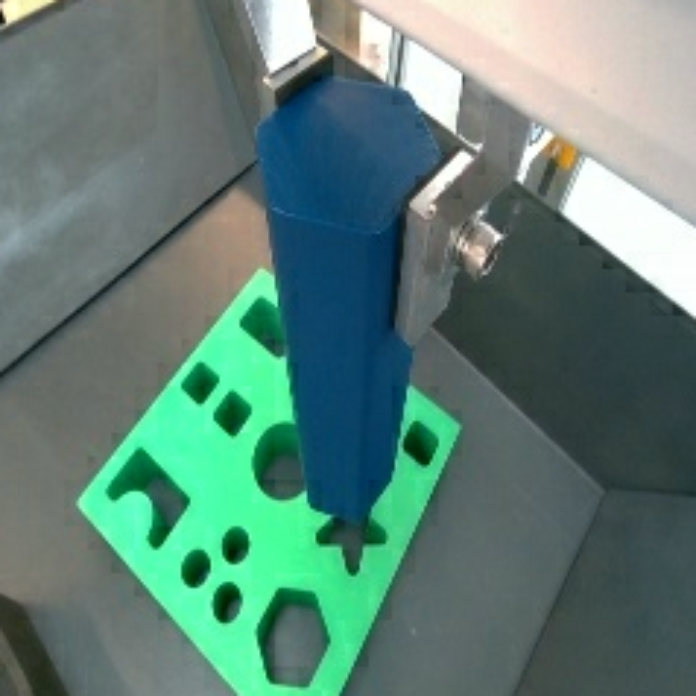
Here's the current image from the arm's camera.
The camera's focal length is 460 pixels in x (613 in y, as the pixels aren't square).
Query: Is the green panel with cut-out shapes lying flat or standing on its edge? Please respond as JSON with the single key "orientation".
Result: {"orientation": "lying flat"}
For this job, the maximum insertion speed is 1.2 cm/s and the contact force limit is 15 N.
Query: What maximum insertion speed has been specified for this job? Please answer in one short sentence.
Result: The maximum insertion speed is 1.2 cm/s.
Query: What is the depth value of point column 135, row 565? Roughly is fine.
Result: 0.34m
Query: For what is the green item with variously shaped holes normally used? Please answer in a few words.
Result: Matching and inserting shaped pieces
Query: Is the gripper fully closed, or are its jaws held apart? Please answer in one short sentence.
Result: The gripper's jaws are held apart, with an object between them.
